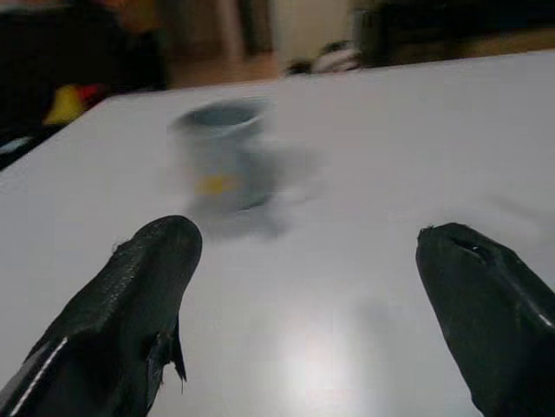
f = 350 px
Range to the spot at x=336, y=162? around 0.379 m
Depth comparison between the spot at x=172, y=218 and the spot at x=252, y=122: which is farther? the spot at x=252, y=122
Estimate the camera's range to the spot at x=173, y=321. around 0.085 m
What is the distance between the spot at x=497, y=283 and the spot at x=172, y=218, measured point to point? around 0.075 m
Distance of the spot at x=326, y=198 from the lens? around 0.329 m
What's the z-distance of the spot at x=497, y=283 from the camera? around 0.069 m
